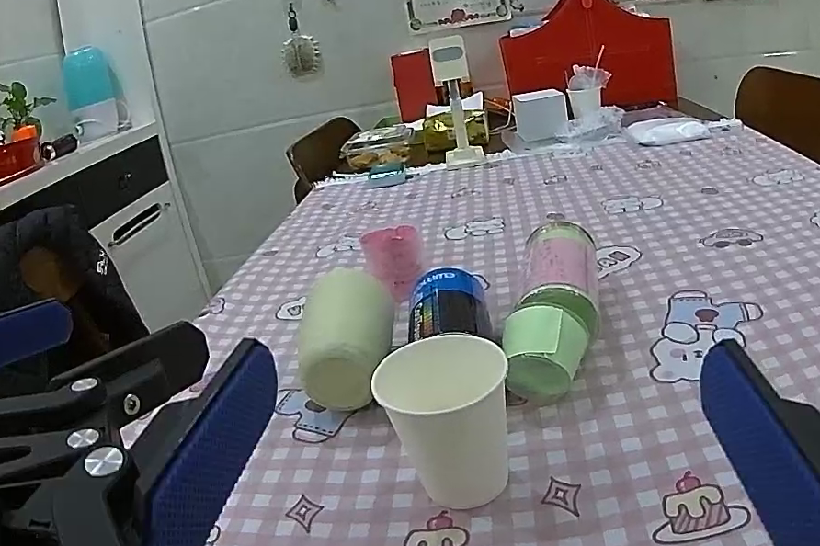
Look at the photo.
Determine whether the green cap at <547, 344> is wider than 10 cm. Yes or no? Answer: no
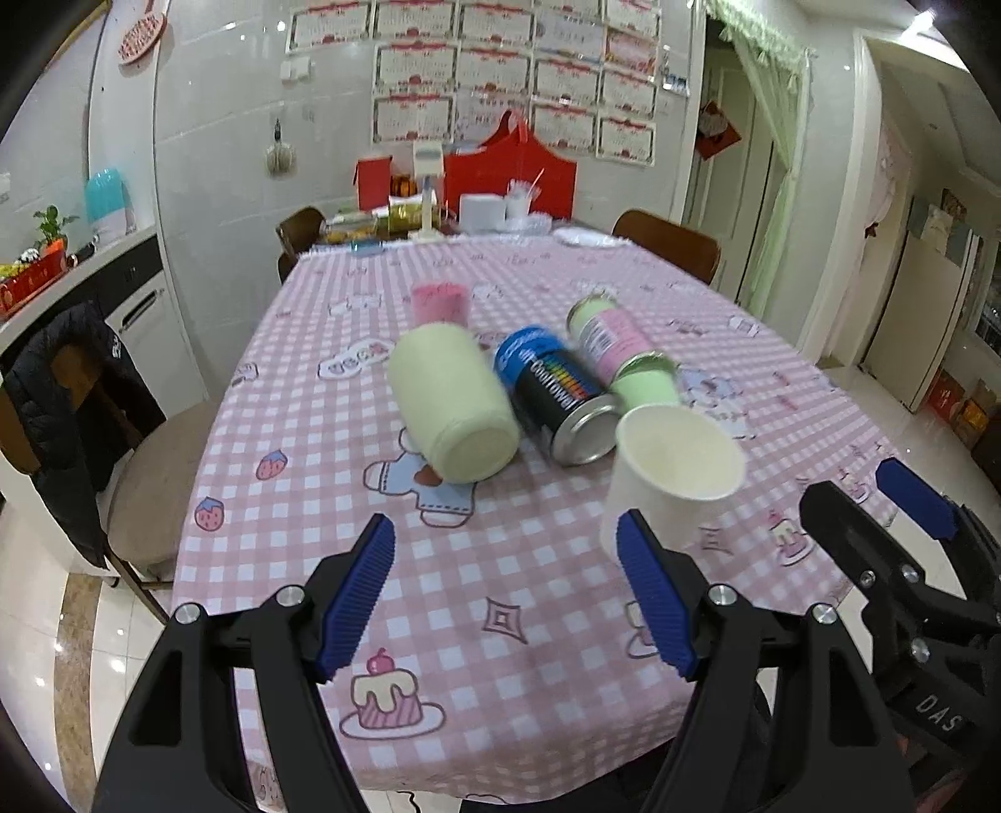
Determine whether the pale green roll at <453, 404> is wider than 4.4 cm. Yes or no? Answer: yes
